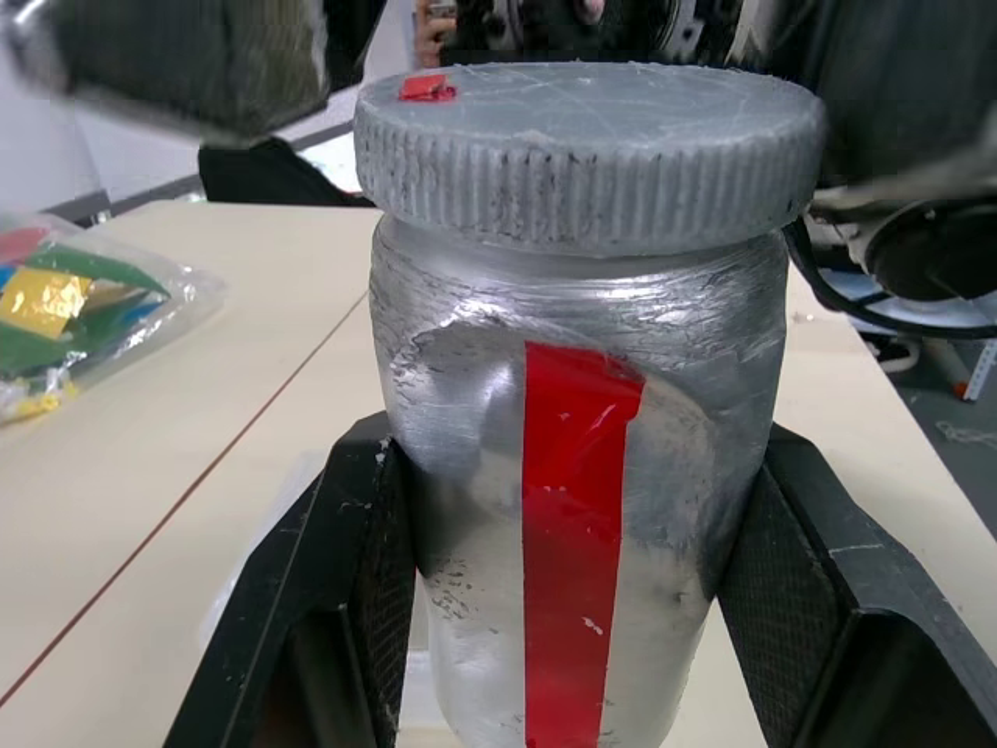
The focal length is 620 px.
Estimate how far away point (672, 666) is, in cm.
8.7
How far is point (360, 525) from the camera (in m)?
0.066
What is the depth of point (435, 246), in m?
0.062
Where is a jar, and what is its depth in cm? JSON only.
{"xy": [575, 468], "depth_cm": 6.5}
